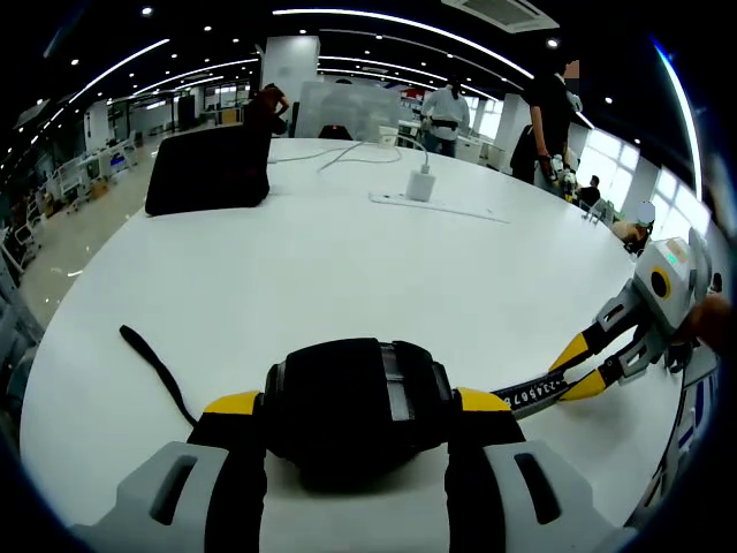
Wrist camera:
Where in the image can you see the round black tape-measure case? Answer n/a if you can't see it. (358, 393)
